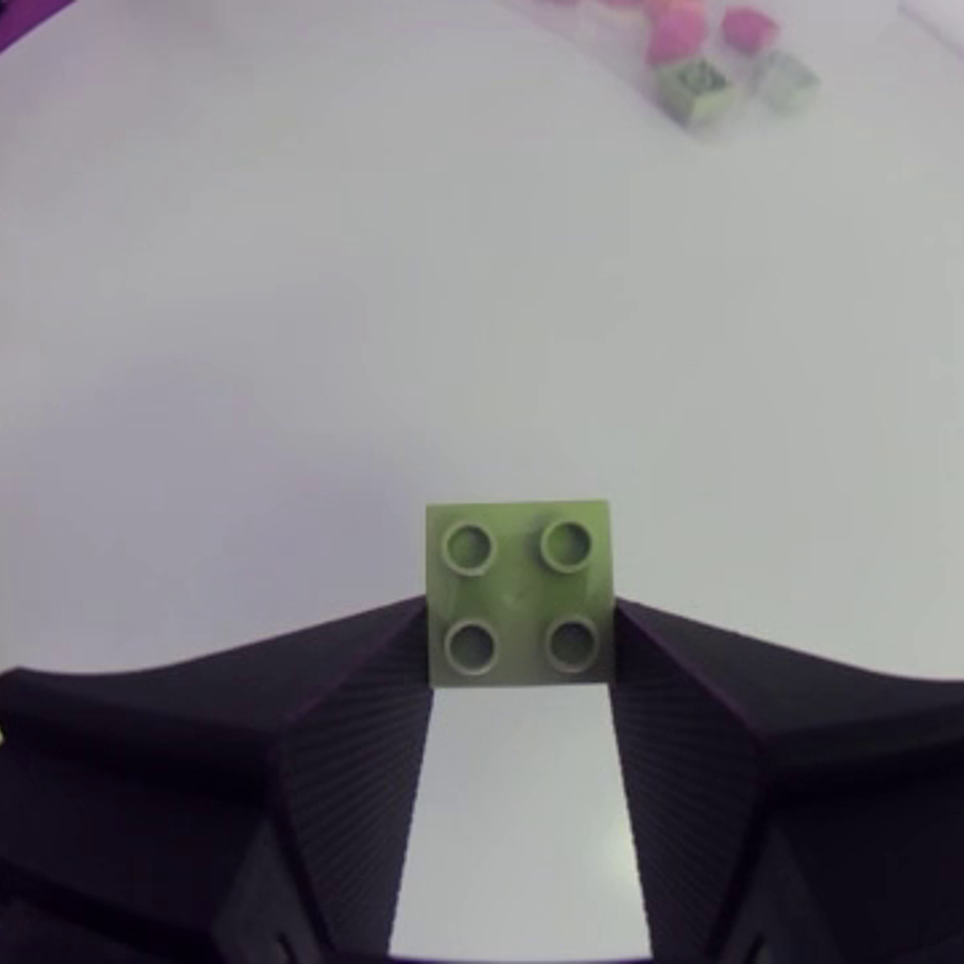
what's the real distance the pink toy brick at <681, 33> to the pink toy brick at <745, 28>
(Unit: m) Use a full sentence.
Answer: The distance from the pink toy brick at <681, 33> to the pink toy brick at <745, 28> is 0.033 metres.
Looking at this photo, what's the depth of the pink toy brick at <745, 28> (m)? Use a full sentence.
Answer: From where the picture was taken, the pink toy brick at <745, 28> is about 0.230 metres away.
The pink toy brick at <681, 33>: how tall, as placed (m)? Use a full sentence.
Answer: In this pose, the height of the pink toy brick at <681, 33> is 0.070 metres.
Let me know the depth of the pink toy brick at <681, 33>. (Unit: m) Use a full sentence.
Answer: The range from the camera to the pink toy brick at <681, 33> is 0.245 metres.
